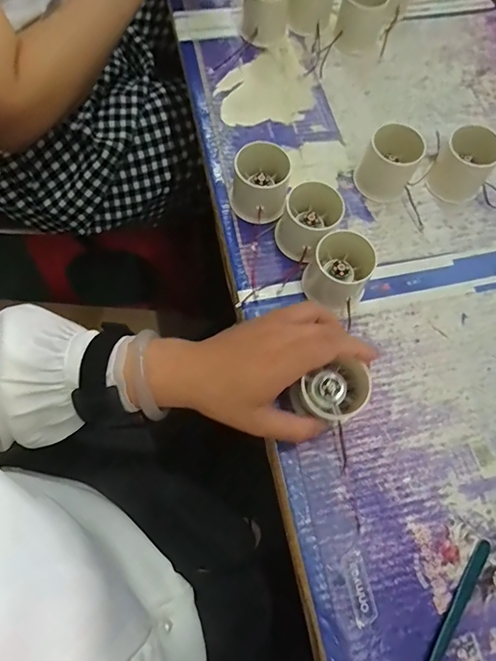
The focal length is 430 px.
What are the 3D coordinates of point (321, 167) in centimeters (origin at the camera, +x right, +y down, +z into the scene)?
(7.6, -16.9, 44.6)

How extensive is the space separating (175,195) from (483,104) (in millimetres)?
418

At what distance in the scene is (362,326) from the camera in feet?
1.254

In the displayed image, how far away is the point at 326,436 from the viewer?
0.345m

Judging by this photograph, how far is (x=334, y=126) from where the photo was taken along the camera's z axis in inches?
18.30

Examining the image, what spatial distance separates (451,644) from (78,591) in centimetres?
25.8

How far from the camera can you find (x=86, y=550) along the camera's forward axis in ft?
0.747

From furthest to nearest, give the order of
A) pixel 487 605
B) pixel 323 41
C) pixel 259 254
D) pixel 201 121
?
pixel 323 41
pixel 201 121
pixel 259 254
pixel 487 605

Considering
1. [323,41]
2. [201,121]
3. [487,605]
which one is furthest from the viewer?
[323,41]

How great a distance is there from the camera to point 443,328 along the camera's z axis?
0.387 metres

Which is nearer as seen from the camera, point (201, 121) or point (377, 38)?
point (201, 121)

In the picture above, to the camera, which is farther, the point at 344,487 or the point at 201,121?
the point at 201,121

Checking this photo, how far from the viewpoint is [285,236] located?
402 mm

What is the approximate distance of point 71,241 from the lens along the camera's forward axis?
34.03 inches

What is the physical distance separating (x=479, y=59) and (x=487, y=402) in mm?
427

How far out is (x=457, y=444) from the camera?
34.9cm

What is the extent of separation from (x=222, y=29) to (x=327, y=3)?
0.410 feet

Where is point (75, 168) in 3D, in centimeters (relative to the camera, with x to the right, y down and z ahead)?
(-23.2, -21.7, 58.0)

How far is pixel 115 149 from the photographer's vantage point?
0.561 m

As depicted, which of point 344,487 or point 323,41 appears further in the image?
point 323,41

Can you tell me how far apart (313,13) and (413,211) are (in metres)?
0.274

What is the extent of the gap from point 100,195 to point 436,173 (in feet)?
1.394

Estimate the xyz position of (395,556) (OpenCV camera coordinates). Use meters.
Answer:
(0.110, 0.169, 0.313)
